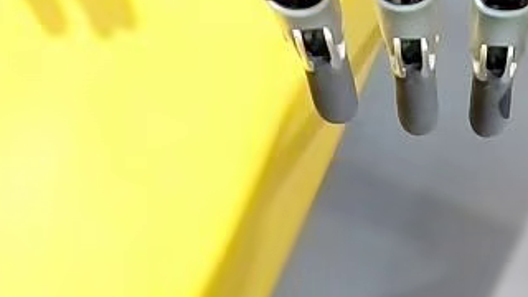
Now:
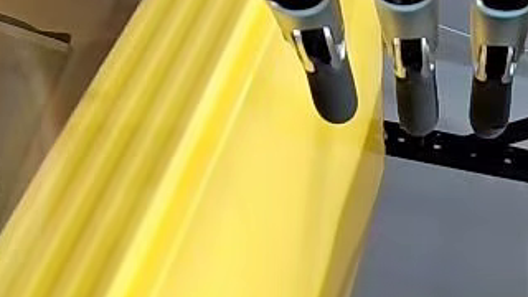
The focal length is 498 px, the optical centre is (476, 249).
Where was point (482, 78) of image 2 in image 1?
on the gripper
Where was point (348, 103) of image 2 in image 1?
on the gripper
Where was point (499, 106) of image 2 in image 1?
on the gripper
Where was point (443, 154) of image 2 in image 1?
out of view
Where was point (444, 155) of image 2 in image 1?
out of view
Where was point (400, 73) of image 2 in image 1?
on the gripper
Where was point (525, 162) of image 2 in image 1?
out of view
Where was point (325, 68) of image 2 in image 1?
on the gripper
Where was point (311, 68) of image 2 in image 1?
on the gripper
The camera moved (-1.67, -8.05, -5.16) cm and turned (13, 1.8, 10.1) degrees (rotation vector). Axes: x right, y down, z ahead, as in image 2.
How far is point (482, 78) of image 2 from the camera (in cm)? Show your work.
Match in image 1: it moves with the camera, so can't triangulate
Estimated depth ≈ 16.6 cm
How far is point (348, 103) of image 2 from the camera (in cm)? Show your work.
Match in image 1: it moves with the camera, so can't triangulate
Estimated depth ≈ 16.4 cm
